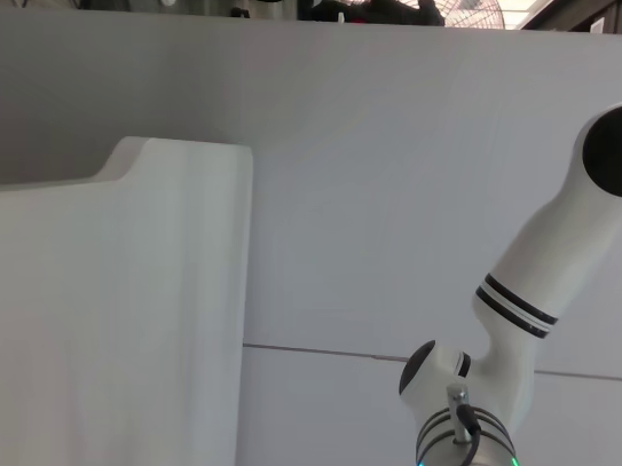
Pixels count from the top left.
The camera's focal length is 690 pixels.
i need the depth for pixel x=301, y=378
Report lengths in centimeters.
The camera is 83.4 cm from pixel x=301, y=378.
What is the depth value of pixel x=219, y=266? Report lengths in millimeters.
It's about 636 mm away.
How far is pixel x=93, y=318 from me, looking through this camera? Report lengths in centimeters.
Pixel x=93, y=318 sits about 34.8 cm away.
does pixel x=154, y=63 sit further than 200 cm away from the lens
no
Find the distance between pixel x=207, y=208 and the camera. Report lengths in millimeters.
That's 570 mm.
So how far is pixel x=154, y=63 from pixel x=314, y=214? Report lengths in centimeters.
That's roughly 24.7 cm.
